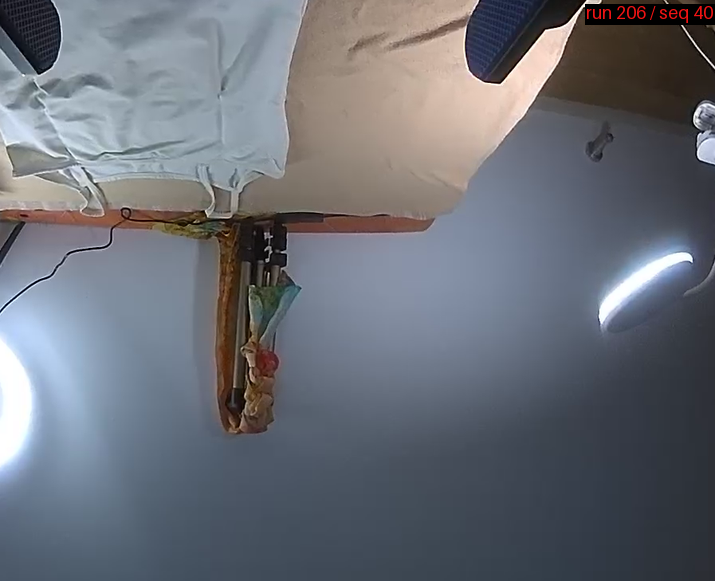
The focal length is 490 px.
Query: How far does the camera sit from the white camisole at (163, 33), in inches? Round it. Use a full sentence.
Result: The camera is separated from the white camisole at (163, 33) by 14 in.
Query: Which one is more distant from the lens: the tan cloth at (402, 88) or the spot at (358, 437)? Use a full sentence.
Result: In terms of distance to the camera, between the tan cloth at (402, 88) and the spot at (358, 437) the larger belongs to the spot at (358, 437).
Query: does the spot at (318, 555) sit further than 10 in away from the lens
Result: yes
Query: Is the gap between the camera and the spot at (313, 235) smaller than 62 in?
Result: yes
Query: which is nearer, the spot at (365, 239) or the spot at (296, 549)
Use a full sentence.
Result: Weighing the spot at (365, 239) against the spot at (296, 549) for camera distance, the nearer is the spot at (296, 549).
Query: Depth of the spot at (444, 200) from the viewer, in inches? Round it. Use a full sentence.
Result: From the viewpoint of this photo, the spot at (444, 200) is 29 in away.
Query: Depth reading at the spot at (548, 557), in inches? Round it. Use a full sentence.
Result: The image puts the spot at (548, 557) at a depth of 30 in.
